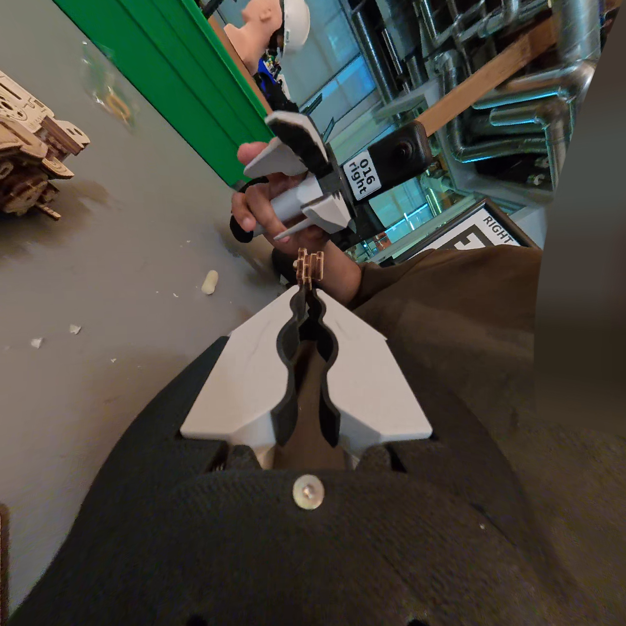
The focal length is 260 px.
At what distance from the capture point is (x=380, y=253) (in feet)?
13.323

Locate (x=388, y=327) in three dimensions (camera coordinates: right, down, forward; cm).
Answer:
(8.5, 1.6, 29.5)

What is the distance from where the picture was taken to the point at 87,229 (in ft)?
0.510

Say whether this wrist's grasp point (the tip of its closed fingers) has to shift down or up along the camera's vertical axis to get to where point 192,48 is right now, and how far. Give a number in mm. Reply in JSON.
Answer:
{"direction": "up", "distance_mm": 278}

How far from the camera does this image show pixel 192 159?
1.132 feet

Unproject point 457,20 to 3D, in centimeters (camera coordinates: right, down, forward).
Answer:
(152.0, -306.5, 275.4)

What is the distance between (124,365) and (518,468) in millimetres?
244

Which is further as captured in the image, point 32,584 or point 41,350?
point 41,350

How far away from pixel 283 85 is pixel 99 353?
2.757m

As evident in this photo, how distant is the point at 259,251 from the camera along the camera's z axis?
38.0 centimetres

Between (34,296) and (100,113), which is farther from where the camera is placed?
(100,113)

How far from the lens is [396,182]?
0.257 m

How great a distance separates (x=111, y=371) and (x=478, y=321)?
0.282m

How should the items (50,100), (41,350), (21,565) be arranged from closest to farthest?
(21,565) < (41,350) < (50,100)

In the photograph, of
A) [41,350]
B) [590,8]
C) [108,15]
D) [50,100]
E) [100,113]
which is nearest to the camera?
[41,350]

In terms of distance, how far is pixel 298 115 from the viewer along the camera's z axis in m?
0.161

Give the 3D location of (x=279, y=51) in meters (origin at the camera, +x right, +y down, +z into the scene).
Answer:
(-0.169, -1.307, 1.312)

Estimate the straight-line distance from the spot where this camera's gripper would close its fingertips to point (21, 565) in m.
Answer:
0.144

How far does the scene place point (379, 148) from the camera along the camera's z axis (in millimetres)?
251

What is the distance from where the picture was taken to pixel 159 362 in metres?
0.150

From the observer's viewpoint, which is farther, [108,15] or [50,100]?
[108,15]

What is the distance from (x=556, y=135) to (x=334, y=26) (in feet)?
16.404

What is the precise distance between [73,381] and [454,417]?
0.144 m

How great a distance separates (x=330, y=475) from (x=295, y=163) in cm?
21.9

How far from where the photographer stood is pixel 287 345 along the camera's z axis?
99 millimetres

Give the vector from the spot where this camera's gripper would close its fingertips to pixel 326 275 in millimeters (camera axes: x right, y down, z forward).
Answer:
(20, -41, 242)

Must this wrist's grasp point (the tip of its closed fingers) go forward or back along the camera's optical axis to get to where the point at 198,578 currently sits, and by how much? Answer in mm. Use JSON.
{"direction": "back", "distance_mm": 112}
